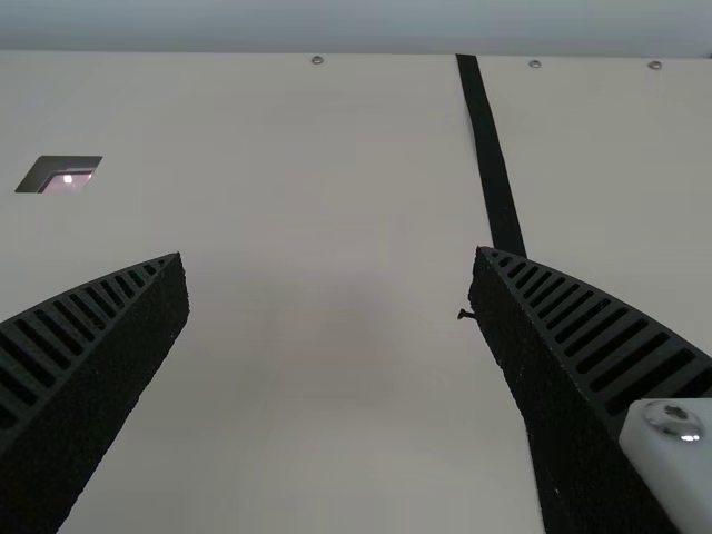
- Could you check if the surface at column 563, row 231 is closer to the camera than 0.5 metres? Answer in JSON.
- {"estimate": true}
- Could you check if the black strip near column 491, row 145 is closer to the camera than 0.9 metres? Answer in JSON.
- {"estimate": true}
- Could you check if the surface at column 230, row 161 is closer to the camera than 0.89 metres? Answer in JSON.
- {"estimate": true}
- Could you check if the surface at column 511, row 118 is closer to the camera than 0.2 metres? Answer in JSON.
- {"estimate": false}
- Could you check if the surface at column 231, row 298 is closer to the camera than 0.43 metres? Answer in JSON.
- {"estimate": true}
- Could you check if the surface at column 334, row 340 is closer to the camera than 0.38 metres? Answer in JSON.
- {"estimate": true}
